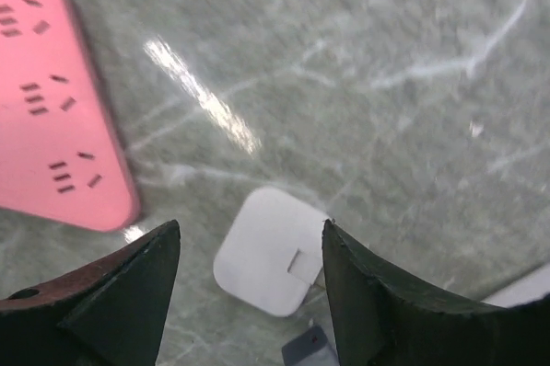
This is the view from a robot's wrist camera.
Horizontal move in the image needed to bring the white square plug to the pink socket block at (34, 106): left.
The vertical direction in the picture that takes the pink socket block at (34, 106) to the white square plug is down.
